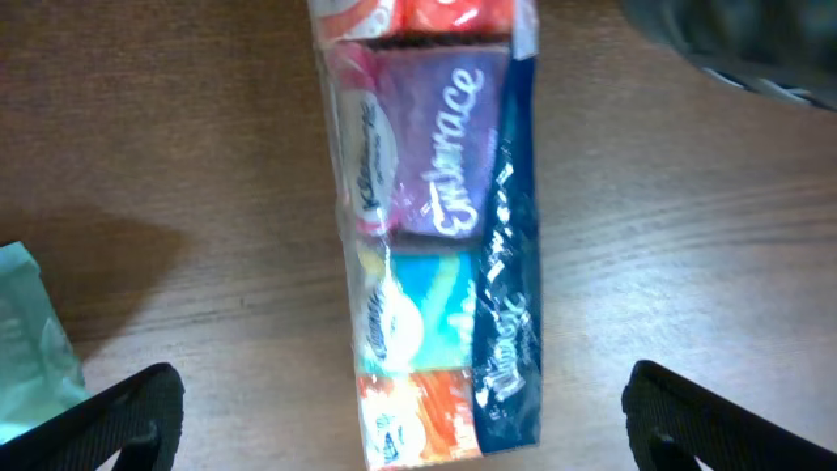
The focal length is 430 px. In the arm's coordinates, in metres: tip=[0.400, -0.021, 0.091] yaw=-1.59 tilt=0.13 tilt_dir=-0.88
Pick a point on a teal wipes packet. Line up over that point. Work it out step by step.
Teal wipes packet: at (420, 301)
Spot straight below the gripper: (404, 300)
Gap right in the image ≈ 0.005 m
Gap up in the image ≈ -0.001 m
Image right, in the arm's axes = (cos(yaw), sin(yaw)) = (cos(-1.59), sin(-1.59)) = (-0.019, -1.000)
Image up, in the arm's axes = (-sin(yaw), cos(yaw)) = (1.000, -0.019)
Move = gap right × image right + gap up × image up = 0.005 × (-0.019, -1.000) + (-0.001) × (1.000, -0.019) = (-0.001, -0.005) m
Target = tip + move = (0.400, -0.021) + (-0.001, -0.005) = (0.399, -0.026) m
Distance to move = √((-0.001)² + (-0.005)²) = 0.005 m
Lined up to begin with (within 0.02 m)? 0.005 < 0.02, so yes
